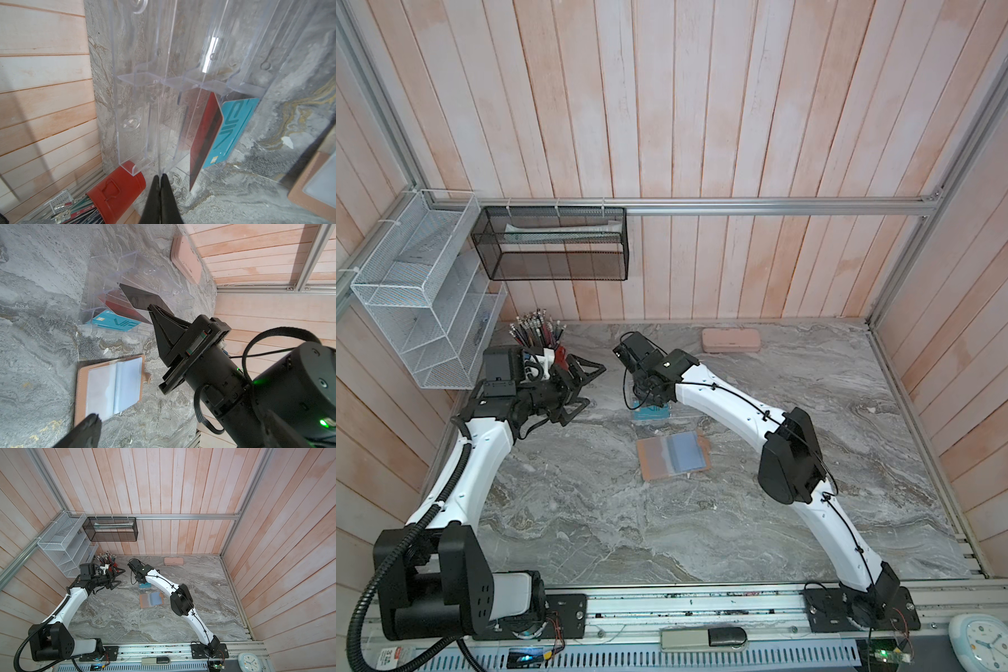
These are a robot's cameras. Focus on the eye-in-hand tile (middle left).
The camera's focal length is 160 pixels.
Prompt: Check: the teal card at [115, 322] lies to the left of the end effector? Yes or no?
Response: yes

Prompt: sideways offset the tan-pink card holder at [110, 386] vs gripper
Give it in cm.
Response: That's 12.7 cm to the left.

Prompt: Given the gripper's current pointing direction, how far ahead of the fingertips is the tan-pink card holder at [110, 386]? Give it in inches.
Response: It's 6.3 in.

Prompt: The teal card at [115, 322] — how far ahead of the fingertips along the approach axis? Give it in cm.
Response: The teal card at [115, 322]: 19.2 cm.

